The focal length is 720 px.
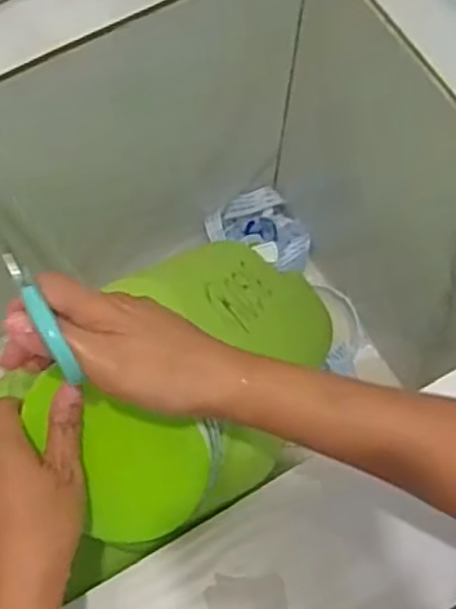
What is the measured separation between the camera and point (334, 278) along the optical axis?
39.15 inches

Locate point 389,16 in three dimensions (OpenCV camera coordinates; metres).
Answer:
(0.138, -0.245, 0.635)

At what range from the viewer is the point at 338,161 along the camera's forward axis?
0.884 metres

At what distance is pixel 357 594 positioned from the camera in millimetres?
470

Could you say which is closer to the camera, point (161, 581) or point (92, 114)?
point (161, 581)

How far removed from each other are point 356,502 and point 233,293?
0.176m

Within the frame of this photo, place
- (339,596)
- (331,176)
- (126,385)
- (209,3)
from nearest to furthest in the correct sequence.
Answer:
(126,385), (339,596), (209,3), (331,176)

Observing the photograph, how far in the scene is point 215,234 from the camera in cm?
94.4

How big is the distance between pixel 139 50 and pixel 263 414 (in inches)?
22.39

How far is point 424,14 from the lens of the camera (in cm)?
63.2

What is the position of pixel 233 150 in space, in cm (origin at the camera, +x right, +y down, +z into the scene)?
(0.7, -19.5, 93.3)

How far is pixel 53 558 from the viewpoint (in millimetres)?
362

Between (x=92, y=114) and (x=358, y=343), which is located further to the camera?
(x=358, y=343)

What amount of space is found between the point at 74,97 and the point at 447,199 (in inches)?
16.01

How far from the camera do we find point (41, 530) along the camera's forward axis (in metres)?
0.368

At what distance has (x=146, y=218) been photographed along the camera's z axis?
95.4 centimetres

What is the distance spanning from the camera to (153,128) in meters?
0.877

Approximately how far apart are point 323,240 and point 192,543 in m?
0.581

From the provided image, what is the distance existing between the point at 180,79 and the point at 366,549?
579 mm

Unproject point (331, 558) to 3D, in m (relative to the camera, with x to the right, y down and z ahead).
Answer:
(0.070, 0.172, 0.478)

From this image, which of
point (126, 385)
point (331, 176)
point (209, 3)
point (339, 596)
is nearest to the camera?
point (126, 385)

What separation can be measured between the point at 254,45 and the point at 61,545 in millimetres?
632

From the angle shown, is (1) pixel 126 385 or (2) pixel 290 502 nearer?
(1) pixel 126 385
